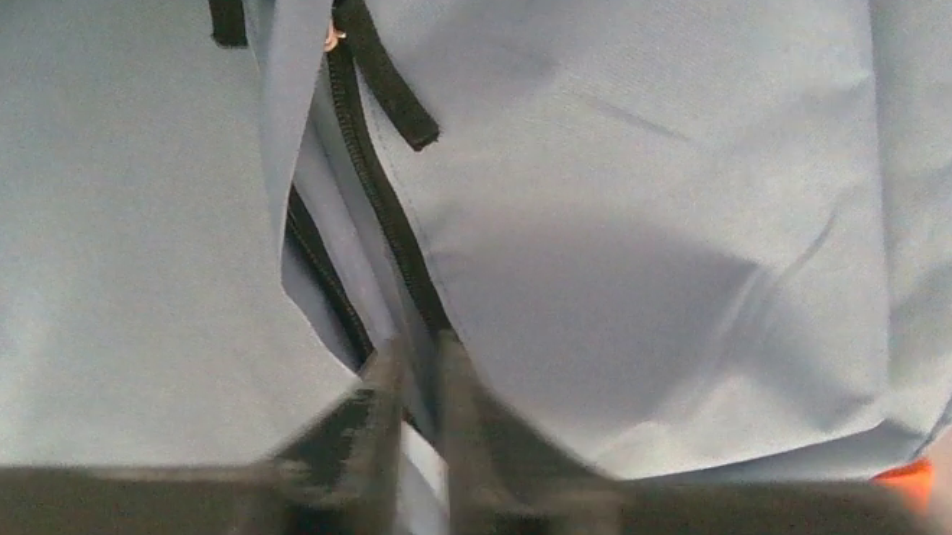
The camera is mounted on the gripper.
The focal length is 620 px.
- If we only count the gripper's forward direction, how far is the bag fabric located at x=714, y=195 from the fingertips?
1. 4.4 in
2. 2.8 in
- 2
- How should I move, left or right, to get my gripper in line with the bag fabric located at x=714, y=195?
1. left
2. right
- 2
